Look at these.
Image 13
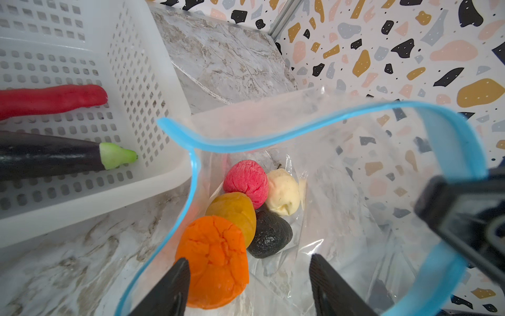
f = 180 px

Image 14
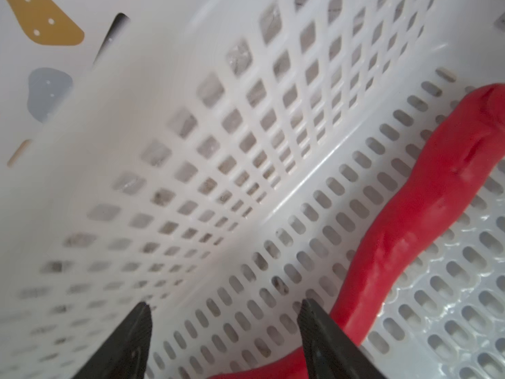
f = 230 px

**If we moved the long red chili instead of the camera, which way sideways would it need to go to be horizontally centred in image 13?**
right

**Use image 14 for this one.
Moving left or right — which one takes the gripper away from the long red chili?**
left

